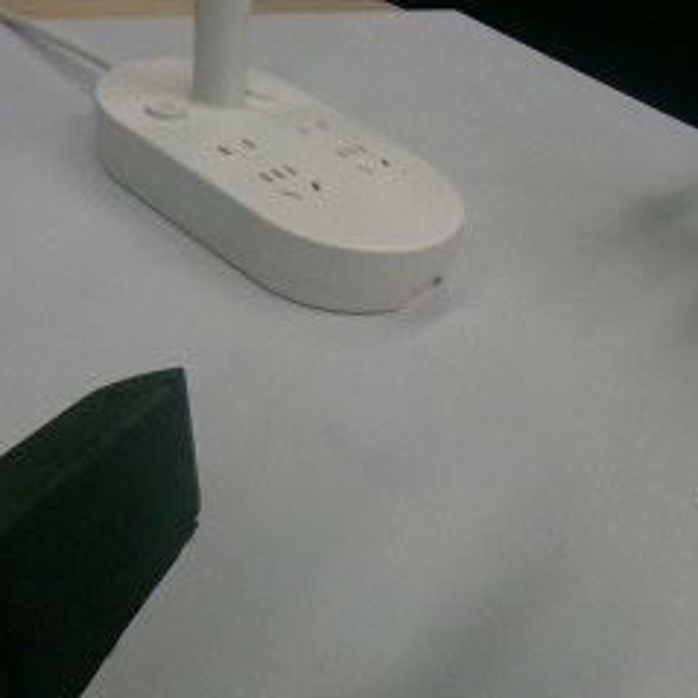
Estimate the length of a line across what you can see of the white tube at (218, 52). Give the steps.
True size: about 2.2 cm
Edge pixels: (193, 51), (245, 54)
Apparent size = sqrt((245 - 193)^2 + (54 - 51)^2) = 52 px
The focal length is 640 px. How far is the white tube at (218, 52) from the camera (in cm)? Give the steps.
Depth = focal length * true size / apparent size = 640 * 2.2 / 52 = 27.1 cm
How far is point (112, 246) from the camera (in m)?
0.24
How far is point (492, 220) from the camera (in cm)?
33.5
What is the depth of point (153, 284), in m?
0.23
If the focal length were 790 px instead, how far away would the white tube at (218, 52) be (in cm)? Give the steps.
Depth = focal length * true size / apparent size = 790 * 2.2 / 52 = 33.4 cm
